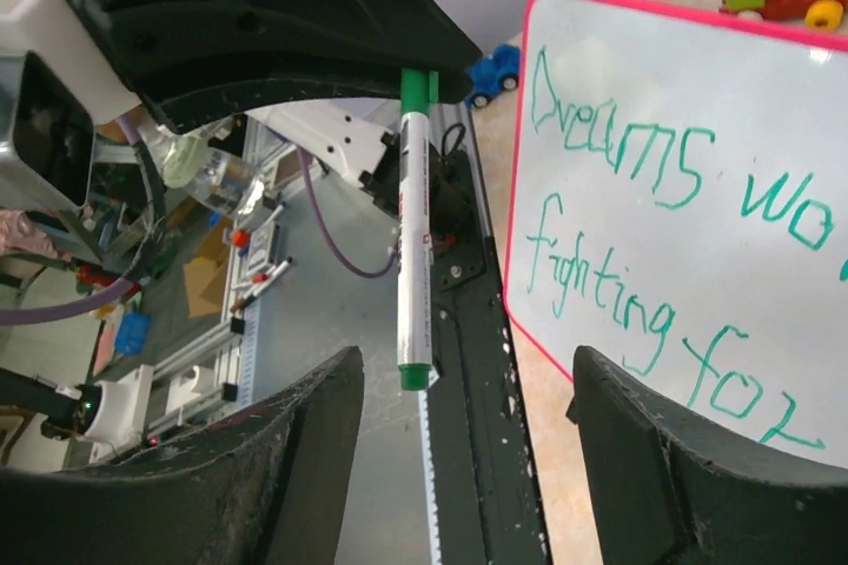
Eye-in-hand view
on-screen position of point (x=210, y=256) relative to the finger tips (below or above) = above
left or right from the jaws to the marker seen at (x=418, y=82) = left
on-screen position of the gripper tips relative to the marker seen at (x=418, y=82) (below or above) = below
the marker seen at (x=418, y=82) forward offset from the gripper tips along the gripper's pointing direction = 0.102 m
